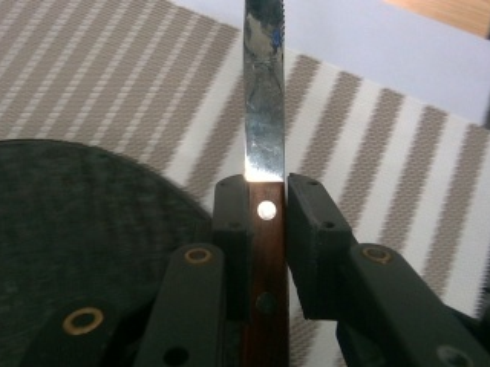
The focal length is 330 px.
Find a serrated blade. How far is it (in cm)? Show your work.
Pixel: (273, 165)
Opposite edges: (245, 90), (284, 90)
Size in pixels = 284 - 245 = 39 px
True size: about 1.1 cm
Depth = focal length * true size / size in pixels = 330 * 1.1 / 39 = 9.3 cm
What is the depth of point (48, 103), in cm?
16.3
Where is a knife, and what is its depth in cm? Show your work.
Pixel: (264, 341)
Opposite edges: (247, 182), (284, 182)
Size in pixels = 284 - 247 = 37 px
True size: about 1.0 cm
Depth = focal length * true size / size in pixels = 330 * 1.0 / 37 = 8.9 cm
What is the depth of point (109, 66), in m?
0.169
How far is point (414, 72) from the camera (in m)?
0.170
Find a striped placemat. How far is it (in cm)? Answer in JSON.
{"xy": [107, 74], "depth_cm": 16.7}
